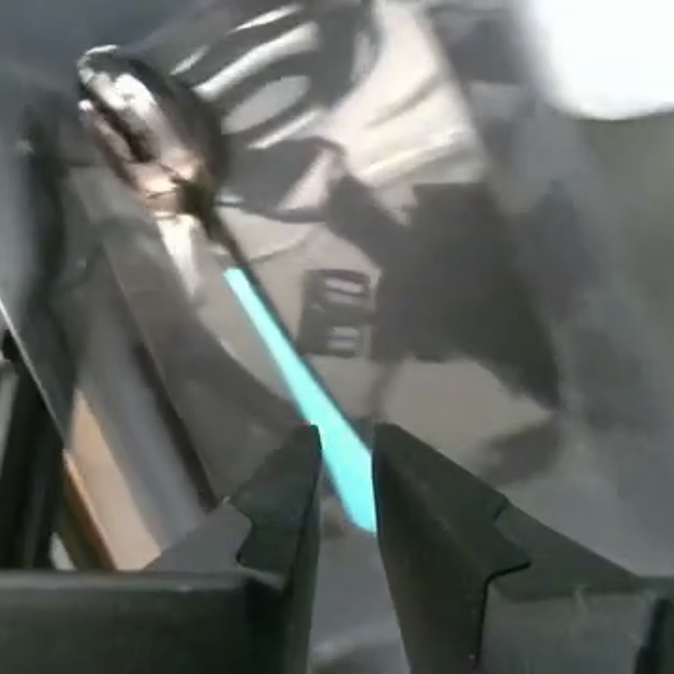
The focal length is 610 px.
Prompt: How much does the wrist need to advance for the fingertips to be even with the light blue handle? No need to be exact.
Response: 0.09 m ahead.

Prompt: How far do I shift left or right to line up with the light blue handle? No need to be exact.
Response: 0.01 m to the right, roughly.

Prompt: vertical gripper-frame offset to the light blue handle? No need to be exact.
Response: Approximately 0.05 m down.

